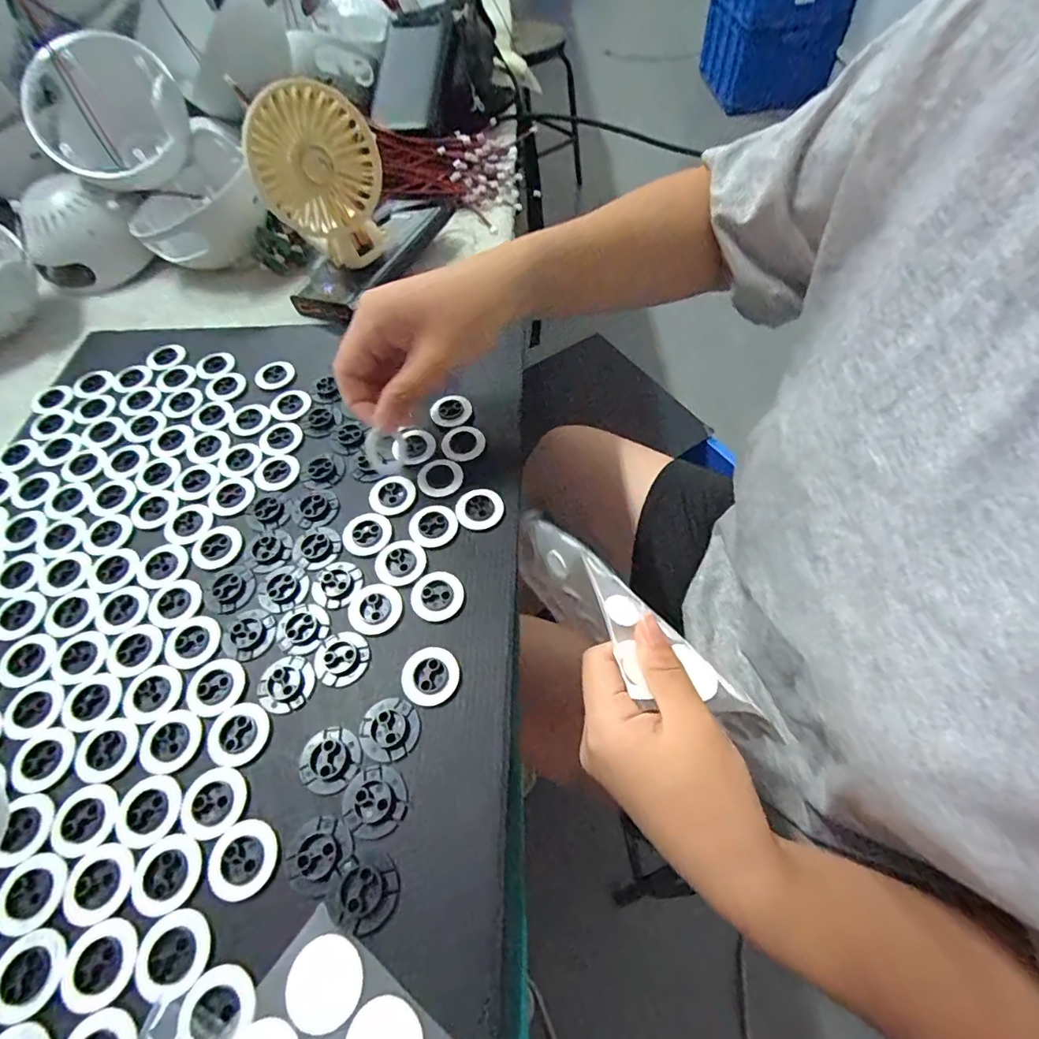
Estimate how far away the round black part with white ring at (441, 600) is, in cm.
27.9
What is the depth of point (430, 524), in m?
0.300
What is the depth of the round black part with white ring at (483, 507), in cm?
30.7
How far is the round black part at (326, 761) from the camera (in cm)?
23.6
